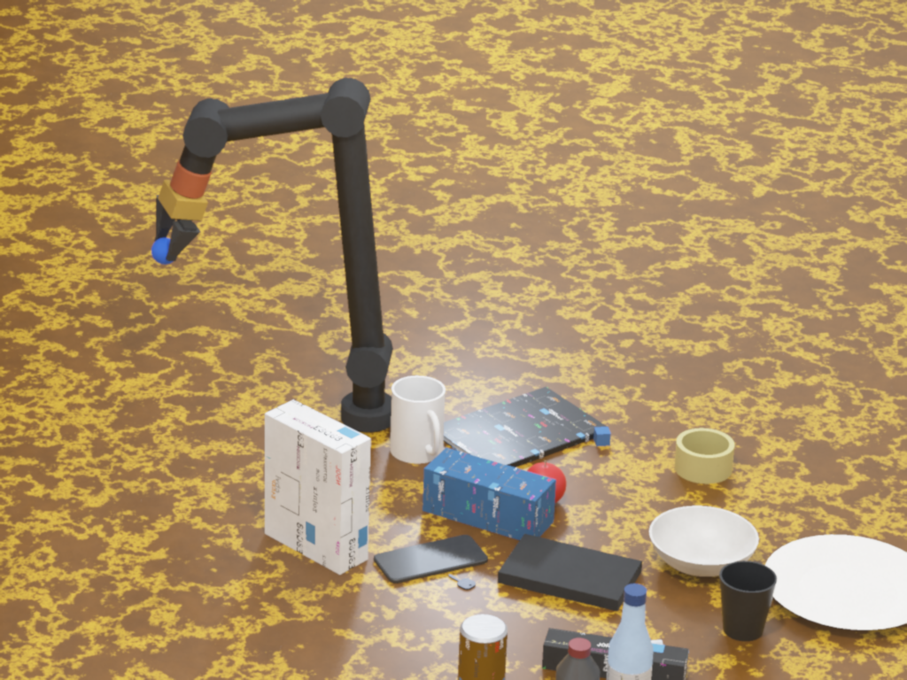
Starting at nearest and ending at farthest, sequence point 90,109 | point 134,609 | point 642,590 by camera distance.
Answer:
point 642,590, point 134,609, point 90,109

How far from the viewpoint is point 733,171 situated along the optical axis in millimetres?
5449

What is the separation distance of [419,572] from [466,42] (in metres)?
2.095

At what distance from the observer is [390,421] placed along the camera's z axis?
4.515 m

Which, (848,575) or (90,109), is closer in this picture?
(848,575)

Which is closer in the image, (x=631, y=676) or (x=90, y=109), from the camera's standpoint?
(x=631, y=676)

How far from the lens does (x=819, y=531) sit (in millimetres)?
4289

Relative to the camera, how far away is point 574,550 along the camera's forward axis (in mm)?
4181

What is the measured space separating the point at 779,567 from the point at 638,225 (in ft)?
3.931

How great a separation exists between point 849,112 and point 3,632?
2.444 meters

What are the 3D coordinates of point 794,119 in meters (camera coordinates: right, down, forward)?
(0.696, -0.451, 5.683)

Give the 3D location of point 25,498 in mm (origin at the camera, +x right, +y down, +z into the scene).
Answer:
(-661, 245, 4295)

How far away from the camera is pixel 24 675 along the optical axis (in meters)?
3.886

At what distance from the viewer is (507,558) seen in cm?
415.5

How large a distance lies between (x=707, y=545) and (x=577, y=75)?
6.021ft

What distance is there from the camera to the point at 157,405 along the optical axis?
4.564 meters

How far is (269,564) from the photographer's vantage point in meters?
4.156

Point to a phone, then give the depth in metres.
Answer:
(430, 559), 4.168 metres
